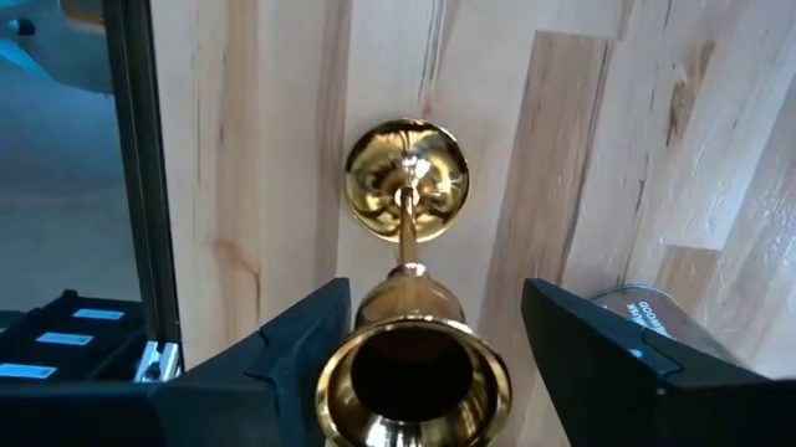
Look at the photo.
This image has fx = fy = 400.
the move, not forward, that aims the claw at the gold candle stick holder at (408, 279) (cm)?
left 1.0 cm, then up 1.7 cm
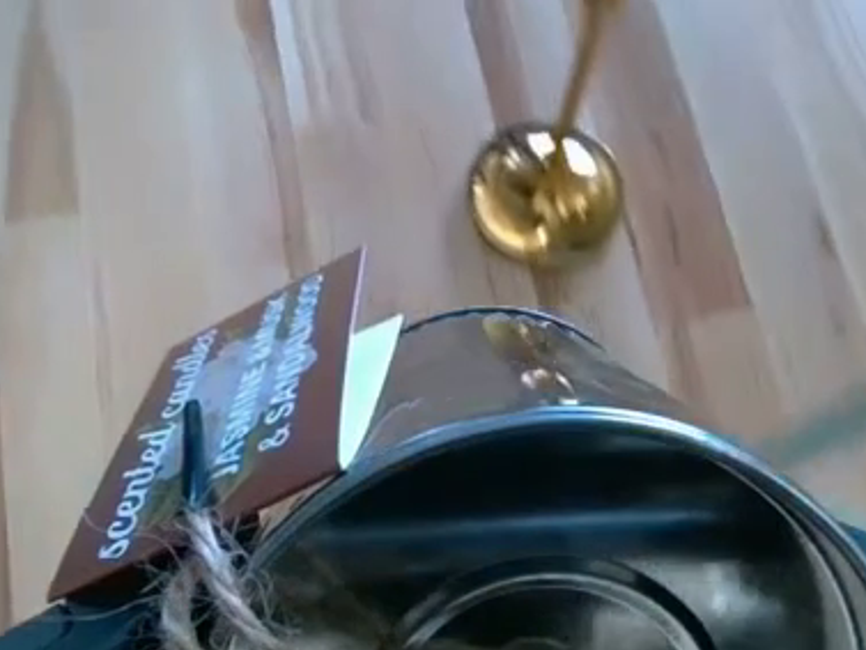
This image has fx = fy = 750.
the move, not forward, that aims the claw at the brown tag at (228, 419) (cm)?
left 3.6 cm, then up 2.5 cm
